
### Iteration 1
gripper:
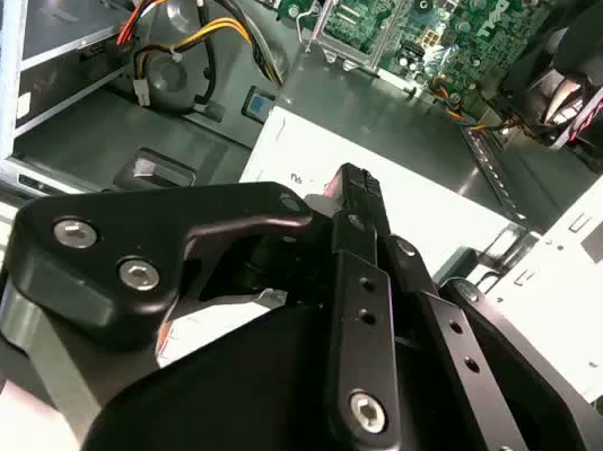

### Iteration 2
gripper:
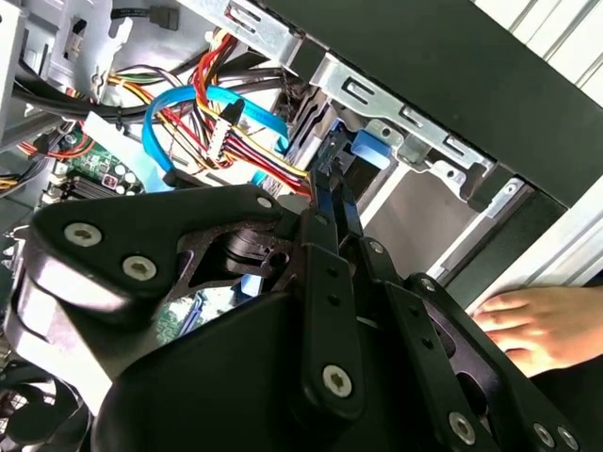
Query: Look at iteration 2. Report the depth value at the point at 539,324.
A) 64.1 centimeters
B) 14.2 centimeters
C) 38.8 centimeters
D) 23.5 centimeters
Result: C
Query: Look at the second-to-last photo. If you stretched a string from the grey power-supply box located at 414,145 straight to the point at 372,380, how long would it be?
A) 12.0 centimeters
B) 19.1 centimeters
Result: B
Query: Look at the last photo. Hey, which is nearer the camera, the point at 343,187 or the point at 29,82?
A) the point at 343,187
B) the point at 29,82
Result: A
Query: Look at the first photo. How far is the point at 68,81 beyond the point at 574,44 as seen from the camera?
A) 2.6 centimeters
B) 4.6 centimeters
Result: B
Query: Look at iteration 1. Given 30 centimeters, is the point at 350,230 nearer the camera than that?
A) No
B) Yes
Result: B
